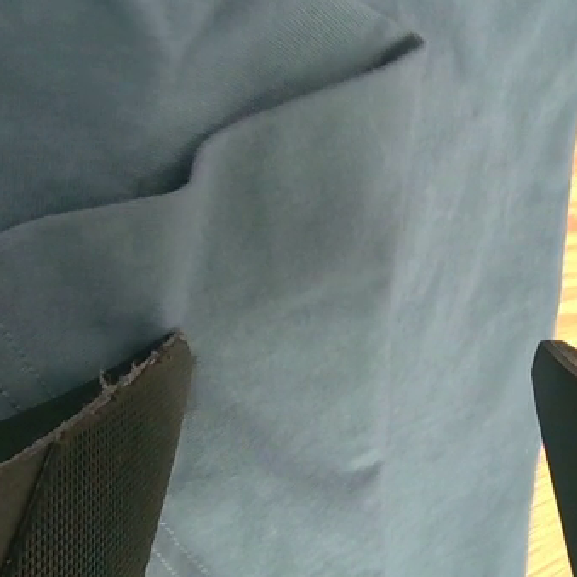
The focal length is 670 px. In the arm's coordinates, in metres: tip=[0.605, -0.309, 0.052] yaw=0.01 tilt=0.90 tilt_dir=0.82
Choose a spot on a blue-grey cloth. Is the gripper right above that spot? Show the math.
Blue-grey cloth: pixel (152, 97)
Where the gripper would land: (308, 318)
Error right in the image ~ -0.034 m
Error up in the image ~ 0.053 m
Image right, in the arm's axes = (cos(yaw), sin(yaw)) = (cos(0.01), sin(0.01)) = (1.000, 0.010)
Image up, in the arm's axes = (-sin(yaw), cos(yaw)) = (-0.010, 1.000)
Move = error right * image right + error up * image up = -0.034 * (1.000, 0.010) + 0.053 * (-0.010, 1.000) = (-0.035, 0.053) m
Target = tip + move = (0.605, -0.309) + (-0.035, 0.053) = (0.570, -0.256) m
Length of the move = sqrt((-0.035)**2 + 0.053**2) = 0.064 m
Lined up (within 0.02 m)? 0.064 >= 0.02, so no
